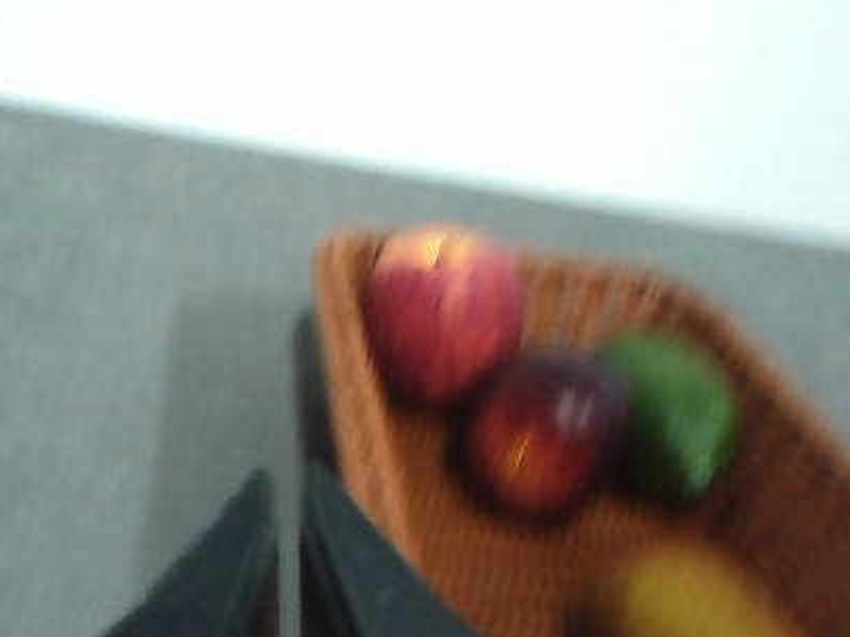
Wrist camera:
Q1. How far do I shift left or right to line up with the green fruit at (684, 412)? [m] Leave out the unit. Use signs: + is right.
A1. +0.150

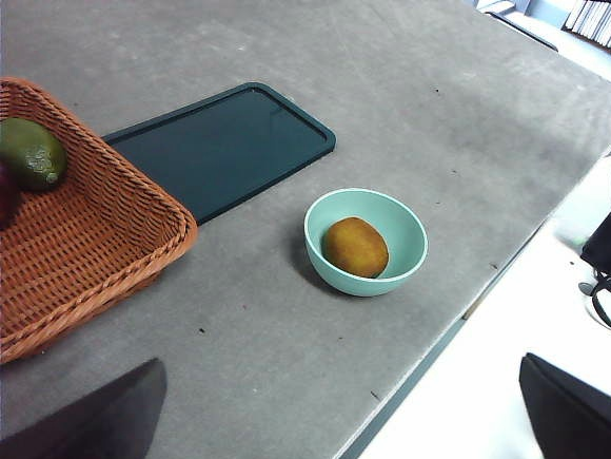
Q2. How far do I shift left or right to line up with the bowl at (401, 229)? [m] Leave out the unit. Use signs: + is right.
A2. +0.057

